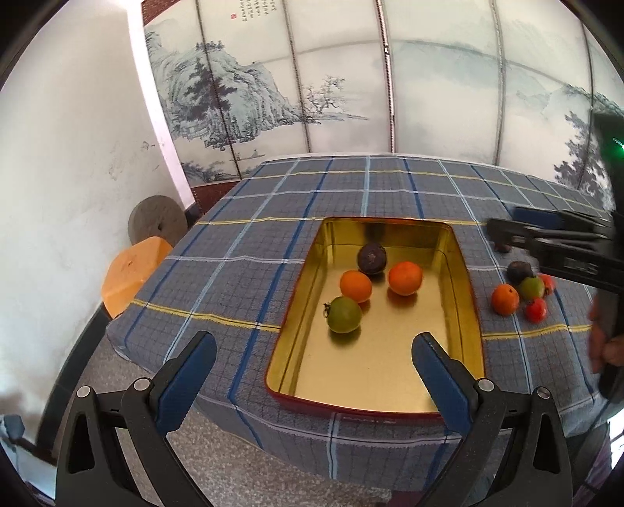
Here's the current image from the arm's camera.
Quick check: width of the dark brown round fruit at column 371, row 256, in centimetres? A rough figure will do. The estimated width of the dark brown round fruit at column 371, row 256 is 4 cm.
Camera distance of the orange fruit at column 406, row 275, in centimetres? A rough figure will do. The range from the camera to the orange fruit at column 406, row 275 is 25 cm.
Now determine: the gold tray or the orange stool, which is farther from the camera? Seen from the camera, of the gold tray and the orange stool the further one is the orange stool.
